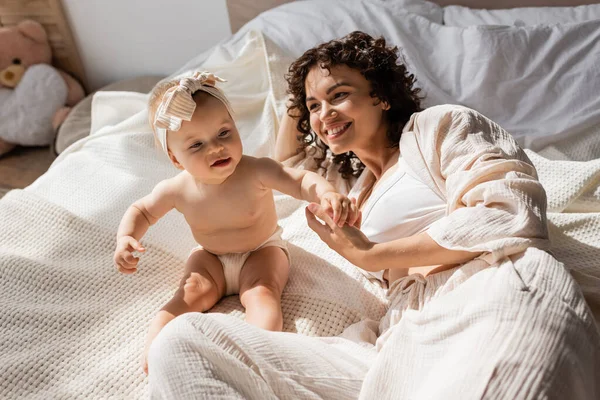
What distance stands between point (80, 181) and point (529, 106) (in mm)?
1328

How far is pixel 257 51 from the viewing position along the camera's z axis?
1.90 metres

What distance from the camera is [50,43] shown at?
2670 millimetres

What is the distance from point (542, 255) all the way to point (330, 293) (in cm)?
48

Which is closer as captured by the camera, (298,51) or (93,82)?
(298,51)

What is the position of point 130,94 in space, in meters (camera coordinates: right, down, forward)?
(-0.58, -0.36, 1.98)

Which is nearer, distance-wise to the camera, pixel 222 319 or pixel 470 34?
pixel 222 319

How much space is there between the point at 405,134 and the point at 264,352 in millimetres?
597

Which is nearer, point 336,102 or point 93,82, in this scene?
point 336,102

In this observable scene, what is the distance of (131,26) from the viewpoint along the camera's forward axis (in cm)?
254

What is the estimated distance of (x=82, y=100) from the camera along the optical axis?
2521 millimetres

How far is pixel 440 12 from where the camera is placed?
2031 millimetres

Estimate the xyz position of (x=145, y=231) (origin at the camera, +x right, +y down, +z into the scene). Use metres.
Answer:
(-0.36, 0.07, 1.33)

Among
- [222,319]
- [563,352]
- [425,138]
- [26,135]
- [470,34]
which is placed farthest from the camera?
[26,135]

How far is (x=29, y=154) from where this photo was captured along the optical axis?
104 inches

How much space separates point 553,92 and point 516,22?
13.0 inches

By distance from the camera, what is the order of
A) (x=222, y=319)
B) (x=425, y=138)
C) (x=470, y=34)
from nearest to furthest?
(x=222, y=319), (x=425, y=138), (x=470, y=34)

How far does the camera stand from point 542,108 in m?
1.69

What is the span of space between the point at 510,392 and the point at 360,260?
0.41 meters

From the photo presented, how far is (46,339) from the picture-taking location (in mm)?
1172

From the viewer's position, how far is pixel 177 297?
123 cm

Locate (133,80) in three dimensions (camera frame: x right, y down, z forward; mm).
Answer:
(-728, -523, 2512)

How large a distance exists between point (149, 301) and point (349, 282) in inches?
17.9
